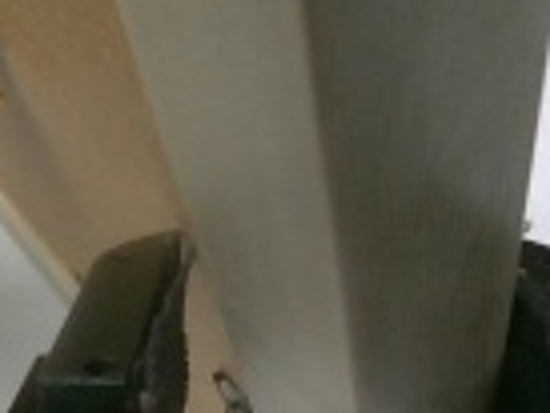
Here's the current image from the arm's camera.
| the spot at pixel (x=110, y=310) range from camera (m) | 0.08 |
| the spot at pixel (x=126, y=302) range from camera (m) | 0.09 |
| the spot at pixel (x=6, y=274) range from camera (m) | 0.26 |
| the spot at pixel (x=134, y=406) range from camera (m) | 0.07 |
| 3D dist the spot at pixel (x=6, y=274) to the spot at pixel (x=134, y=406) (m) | 0.20 |
